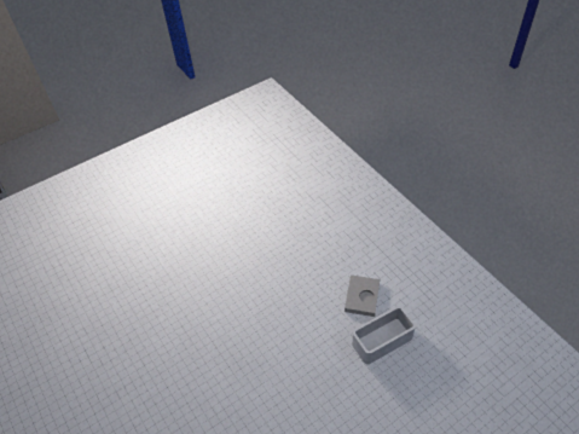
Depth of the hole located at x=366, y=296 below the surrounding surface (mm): 6 mm
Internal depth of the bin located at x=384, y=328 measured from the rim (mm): 41 mm
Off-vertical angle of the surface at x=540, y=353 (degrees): 90 degrees
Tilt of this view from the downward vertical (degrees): 39 degrees
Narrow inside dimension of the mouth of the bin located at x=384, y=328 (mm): 44 mm
